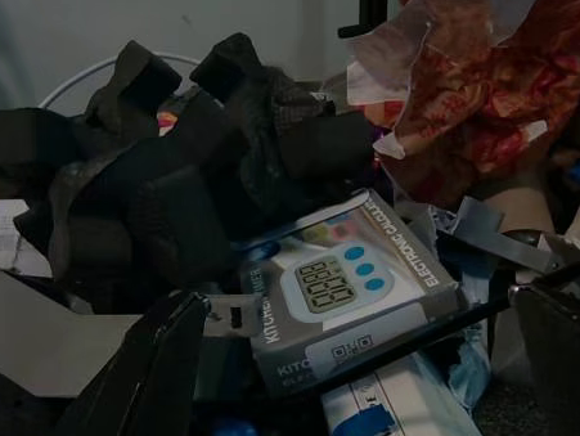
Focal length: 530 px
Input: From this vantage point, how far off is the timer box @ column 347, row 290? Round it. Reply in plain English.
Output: The camera is 18 centimeters from the timer box @ column 347, row 290.
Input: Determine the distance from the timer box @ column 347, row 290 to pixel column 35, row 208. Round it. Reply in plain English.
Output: Close to 11 centimeters.
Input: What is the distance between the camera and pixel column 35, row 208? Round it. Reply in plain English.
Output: I'd estimate 18 centimeters.
